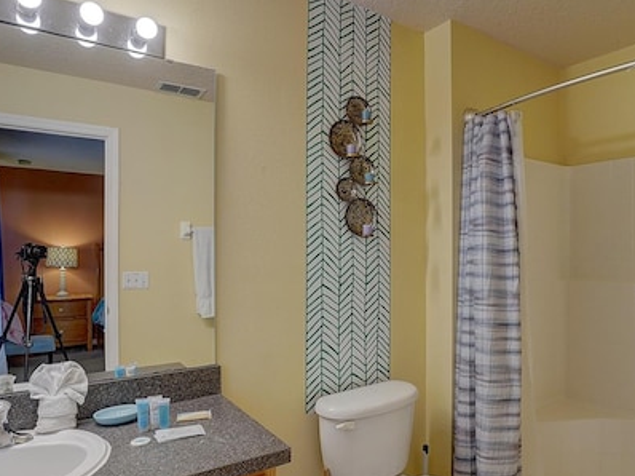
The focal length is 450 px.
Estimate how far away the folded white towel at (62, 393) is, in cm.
130.0
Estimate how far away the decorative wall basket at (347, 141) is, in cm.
200.2
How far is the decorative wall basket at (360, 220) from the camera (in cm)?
204.5
